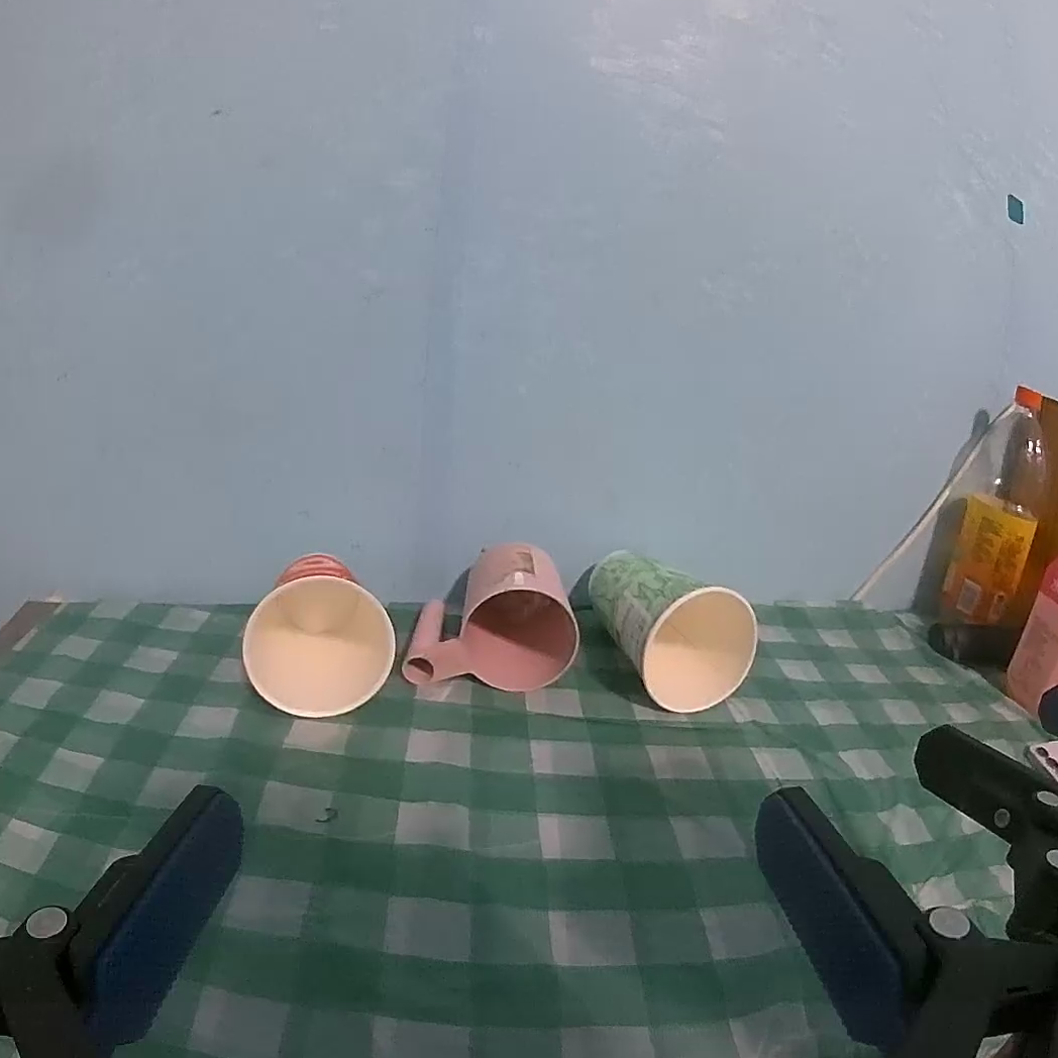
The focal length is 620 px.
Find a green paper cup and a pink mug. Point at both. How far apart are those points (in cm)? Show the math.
Green paper cup: at (688, 636), depth ≈ 43.3 cm
Pink mug: at (519, 632), depth ≈ 42.7 cm
Difference in the image plane ≈ 12.2 cm
Depth difference = 43.3 - 42.7 = 0.6 cm
Distance = √(difference in the image plane² + depth difference²) = √(12.2² + 0.6²) = 12.2 cm
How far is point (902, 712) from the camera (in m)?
0.399
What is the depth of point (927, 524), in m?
0.526
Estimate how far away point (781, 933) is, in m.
0.235
